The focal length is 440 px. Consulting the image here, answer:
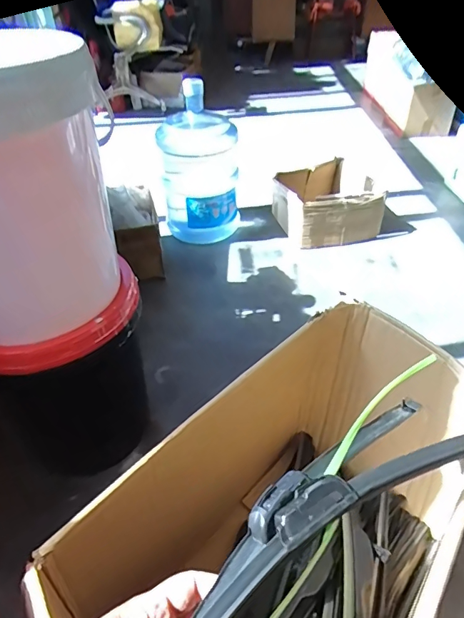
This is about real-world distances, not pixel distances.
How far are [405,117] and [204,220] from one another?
4.666ft

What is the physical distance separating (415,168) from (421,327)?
3.508ft

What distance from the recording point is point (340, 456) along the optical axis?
369mm

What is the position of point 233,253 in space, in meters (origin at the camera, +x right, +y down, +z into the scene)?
(0.003, -0.179, 1.409)

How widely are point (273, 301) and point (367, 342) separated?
53.2 centimetres

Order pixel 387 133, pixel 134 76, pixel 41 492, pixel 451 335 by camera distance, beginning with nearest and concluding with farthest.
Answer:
pixel 41 492, pixel 451 335, pixel 387 133, pixel 134 76

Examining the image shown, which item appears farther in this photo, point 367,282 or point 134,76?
point 134,76

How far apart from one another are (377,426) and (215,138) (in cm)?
113.9

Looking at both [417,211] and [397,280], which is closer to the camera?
[397,280]

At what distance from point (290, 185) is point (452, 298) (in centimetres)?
67.3

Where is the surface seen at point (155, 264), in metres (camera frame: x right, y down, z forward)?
(-0.221, -0.129, 1.264)

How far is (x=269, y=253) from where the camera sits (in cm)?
141.6

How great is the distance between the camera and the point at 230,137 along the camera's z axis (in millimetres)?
1367

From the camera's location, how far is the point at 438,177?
1.837 metres

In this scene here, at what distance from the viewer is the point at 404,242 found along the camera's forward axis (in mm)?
1406

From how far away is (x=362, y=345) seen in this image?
0.692m

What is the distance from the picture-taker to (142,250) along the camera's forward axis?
120.5 cm

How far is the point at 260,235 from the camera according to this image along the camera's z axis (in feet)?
4.941

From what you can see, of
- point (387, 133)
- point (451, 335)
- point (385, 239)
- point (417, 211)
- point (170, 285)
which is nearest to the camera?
point (451, 335)

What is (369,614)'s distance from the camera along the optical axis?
1.490 ft

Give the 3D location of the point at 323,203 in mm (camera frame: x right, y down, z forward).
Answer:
(280, -326, 1341)

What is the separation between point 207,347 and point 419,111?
1828 mm

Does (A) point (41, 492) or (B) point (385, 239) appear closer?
(A) point (41, 492)
